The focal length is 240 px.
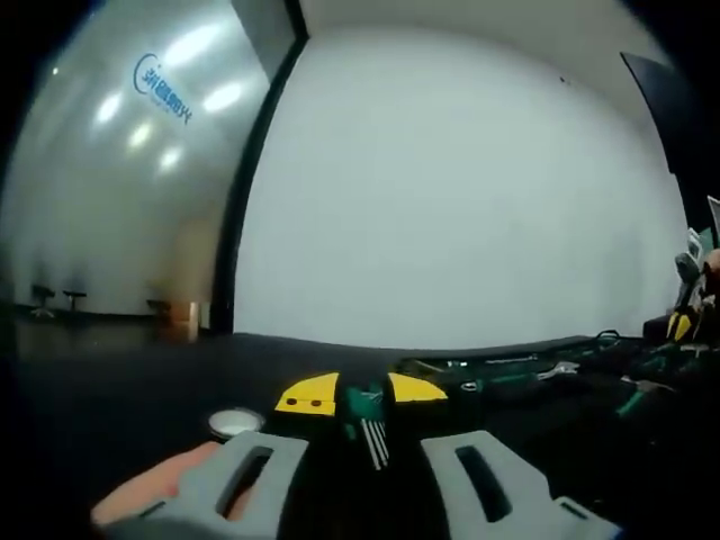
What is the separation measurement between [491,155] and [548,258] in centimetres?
39.9

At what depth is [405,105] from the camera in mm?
710

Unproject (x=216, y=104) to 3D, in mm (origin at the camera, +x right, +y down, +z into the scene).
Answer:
(-431, -483, 463)

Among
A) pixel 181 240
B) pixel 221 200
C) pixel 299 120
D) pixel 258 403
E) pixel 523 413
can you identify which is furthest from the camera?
pixel 299 120

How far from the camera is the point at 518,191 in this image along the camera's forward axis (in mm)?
654

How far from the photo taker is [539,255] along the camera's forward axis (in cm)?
62.6

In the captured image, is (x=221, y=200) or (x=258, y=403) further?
(x=221, y=200)

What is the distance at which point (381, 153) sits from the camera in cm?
68.5

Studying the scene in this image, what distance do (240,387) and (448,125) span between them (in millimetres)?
909

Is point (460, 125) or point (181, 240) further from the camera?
point (460, 125)

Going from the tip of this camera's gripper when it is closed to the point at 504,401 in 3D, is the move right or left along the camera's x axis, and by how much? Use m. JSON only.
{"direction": "right", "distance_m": 0.133}

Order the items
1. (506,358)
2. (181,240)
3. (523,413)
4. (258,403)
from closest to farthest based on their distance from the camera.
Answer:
(523,413)
(258,403)
(506,358)
(181,240)

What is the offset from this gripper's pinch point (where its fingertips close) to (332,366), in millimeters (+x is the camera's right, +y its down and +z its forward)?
(-50, 104, 239)

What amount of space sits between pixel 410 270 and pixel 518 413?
0.512 m

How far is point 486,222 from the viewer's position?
64.6 centimetres

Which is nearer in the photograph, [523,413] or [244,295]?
[523,413]

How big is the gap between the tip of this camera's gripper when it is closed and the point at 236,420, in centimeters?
12.6

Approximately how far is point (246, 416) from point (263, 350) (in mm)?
298

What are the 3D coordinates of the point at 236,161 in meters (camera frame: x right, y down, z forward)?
(-0.430, -0.366, 0.657)

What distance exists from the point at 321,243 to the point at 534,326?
708mm

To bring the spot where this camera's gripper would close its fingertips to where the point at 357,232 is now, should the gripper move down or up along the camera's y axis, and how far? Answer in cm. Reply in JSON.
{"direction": "up", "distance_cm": 15.7}

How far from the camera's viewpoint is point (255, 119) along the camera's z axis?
0.698 metres

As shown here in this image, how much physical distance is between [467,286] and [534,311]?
0.861 feet

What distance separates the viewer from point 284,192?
683 mm

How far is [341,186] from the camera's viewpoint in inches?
26.63

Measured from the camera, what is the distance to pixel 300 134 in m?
0.710

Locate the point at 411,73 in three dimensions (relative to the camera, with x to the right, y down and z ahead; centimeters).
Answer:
(19.4, -82.8, 73.6)
